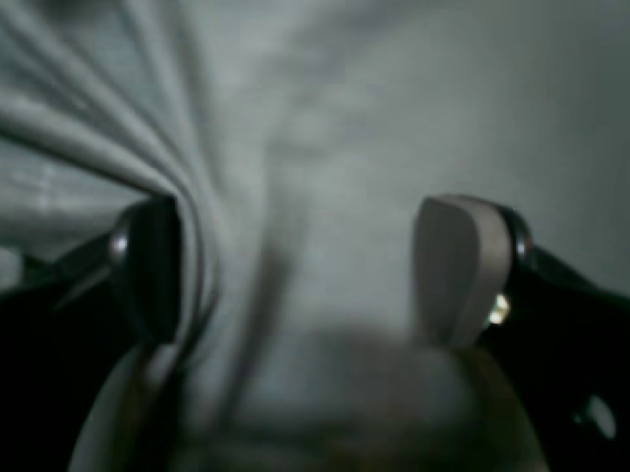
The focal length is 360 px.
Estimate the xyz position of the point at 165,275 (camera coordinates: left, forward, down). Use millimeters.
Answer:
(36, 86, 10)

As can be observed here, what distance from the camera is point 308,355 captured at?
0.11 m

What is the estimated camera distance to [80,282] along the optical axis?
0.07 meters

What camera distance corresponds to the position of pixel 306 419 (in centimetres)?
10.6

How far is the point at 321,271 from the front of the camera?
109mm

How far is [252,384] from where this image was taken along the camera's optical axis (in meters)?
0.10

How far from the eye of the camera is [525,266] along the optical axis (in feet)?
0.23

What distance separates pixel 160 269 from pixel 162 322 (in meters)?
0.01

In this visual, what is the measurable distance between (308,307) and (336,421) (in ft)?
0.12

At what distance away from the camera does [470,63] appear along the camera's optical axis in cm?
13.2

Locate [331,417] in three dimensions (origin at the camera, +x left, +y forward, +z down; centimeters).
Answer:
(-0.5, 10.7, 5.5)

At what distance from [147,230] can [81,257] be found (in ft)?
0.05

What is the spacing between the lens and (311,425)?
106mm

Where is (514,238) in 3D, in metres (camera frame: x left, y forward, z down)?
(-0.041, 0.073, 0.000)

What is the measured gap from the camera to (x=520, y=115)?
13.3cm

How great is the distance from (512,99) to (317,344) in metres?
0.11
